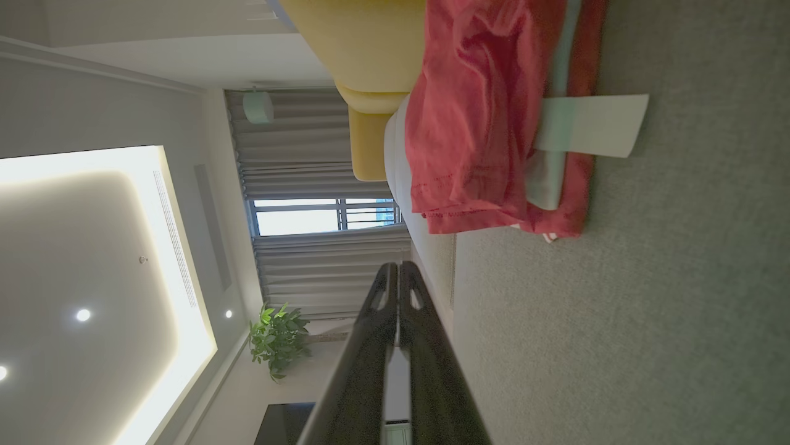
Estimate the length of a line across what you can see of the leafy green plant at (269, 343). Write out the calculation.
Real size ≈ 73.6 cm
Endpoints: (252, 359), (301, 317)
Size in pixels = sqrt((301 - 252)^2 + (359 - 317)^2) = 65 px
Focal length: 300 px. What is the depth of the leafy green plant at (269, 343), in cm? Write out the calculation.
Distance = focal length * real size / size in pixels = 300 * 73.6 / 65 = 339.7 cm
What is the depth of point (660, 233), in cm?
11.8
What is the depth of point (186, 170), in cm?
306.2
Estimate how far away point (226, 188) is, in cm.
359.0
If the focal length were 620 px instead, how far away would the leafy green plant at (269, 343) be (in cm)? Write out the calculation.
Distance = focal length * real size / size in pixels = 620 * 73.6 / 65 = 702.0 cm
